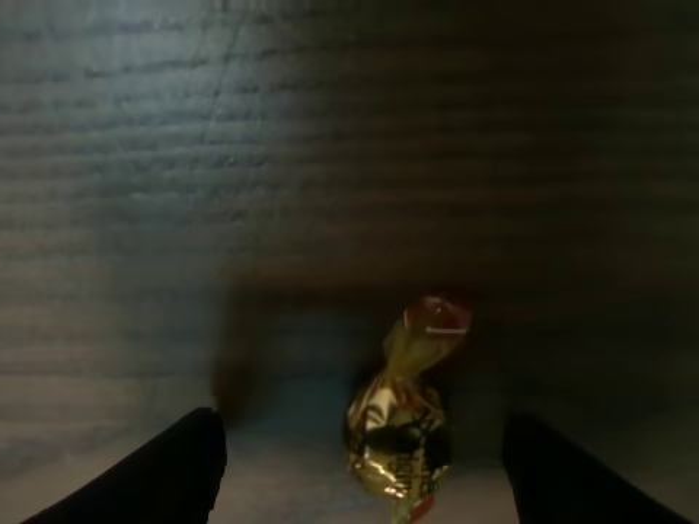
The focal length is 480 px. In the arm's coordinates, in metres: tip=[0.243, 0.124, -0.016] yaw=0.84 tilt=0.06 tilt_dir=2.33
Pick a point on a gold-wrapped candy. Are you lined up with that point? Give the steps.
Gold-wrapped candy: pixel (404, 422)
Spot straight below the gripper: (371, 412)
Gap right in the picture ≈ 0.006 m
Gap up in the picture ≈ 0.007 m (measured in the arm's xy plane; from this camera angle, the point appears below the landing spot)
Picture right, in the arm's axes = (cos(yaw), sin(yaw)) = (cos(0.84), sin(0.84)) = (0.667, 0.745)
Picture up, in the arm's axes = (-sin(yaw), cos(yaw)) = (-0.745, 0.667)
Move = gap right × picture right + gap up × picture up = 0.006 × (0.667, 0.745) + 0.007 × (-0.745, 0.667) = (-0.001, 0.009) m
Target = tip + move = (0.243, 0.124) + (-0.001, 0.009) = (0.242, 0.133) m
Distance to move = √((-0.001)² + 0.009²) = 0.009 m
Lined up (within 0.02 m)? 0.009 < 0.02, so yes
